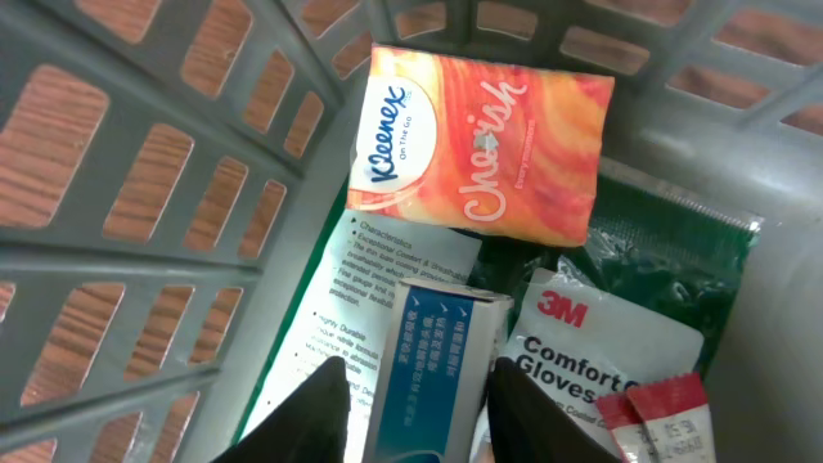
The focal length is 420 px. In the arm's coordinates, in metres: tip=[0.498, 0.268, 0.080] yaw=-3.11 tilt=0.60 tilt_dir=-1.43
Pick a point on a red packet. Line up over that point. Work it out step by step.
Red packet: at (670, 403)
Where the gripper would land: (410, 379)
Offset right in the image ≈ 0.077 m
Offset up in the image ≈ -0.012 m
Image right, in the arm's axes = (cos(yaw), sin(yaw)) = (cos(-3.11), sin(-3.11)) = (-1.000, -0.032)
Image up, in the arm's axes = (-sin(yaw), cos(yaw)) = (0.032, -1.000)
Move = offset right * image right + offset up * image up = 0.077 * (-1.000, -0.032) + (-0.012) * (0.032, -1.000) = (-0.077, 0.010) m
New position = tip + move = (0.498, 0.268) + (-0.077, 0.010) = (0.421, 0.278) m
Distance to move = sqrt((-0.077)^2 + 0.010^2) = 0.078 m
Already lined up (within 0.02 m)? 0.078 >= 0.02, so no
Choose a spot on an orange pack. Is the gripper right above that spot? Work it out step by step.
Orange pack: at (481, 130)
Where the gripper would land: (410, 379)
Offset right in the image ≈ 0.018 m
Offset up in the image ≈ 0.067 m
Image right, in the arm's axes = (cos(yaw), sin(yaw)) = (cos(-3.11), sin(-3.11)) = (-1.000, -0.032)
Image up, in the arm's axes = (-sin(yaw), cos(yaw)) = (0.032, -1.000)
Move = offset right * image right + offset up * image up = 0.018 * (-1.000, -0.032) + 0.067 * (0.032, -1.000) = (-0.016, -0.068) m
New position = tip + move = (0.498, 0.268) + (-0.016, -0.068) = (0.482, 0.200) m
Distance to move = sqrt((-0.016)^2 + (-0.068)^2) = 0.070 m
Lined up (within 0.02 m)? 0.070 >= 0.02, so no
